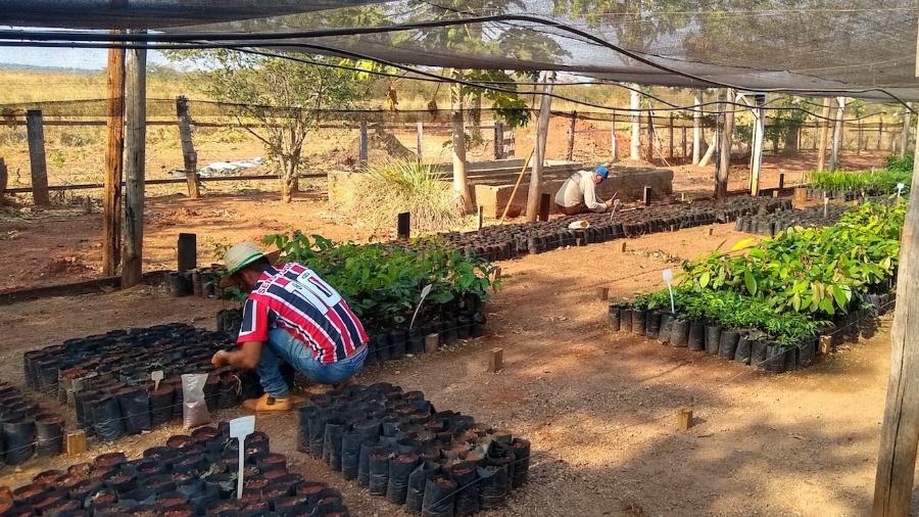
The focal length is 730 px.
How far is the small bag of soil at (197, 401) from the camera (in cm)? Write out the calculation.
Edge pixels: (194, 373), (196, 426)
Actual size: about 29.3 cm
Size in the image = sqrt((196 - 194)^2 + (426 - 373)^2) = 53 px
Depth = focal length * actual size / size in the image = 730 * 29.3 / 53 = 403.6 cm
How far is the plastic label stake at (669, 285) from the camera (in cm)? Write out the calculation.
Edge pixels: (664, 268), (675, 312)
Actual size: about 32.0 cm
Size in the image = sqrt((675 - 664)^2 + (312 - 268)^2) = 45 px
Depth = focal length * actual size / size in the image = 730 * 32.0 / 45 = 519.1 cm
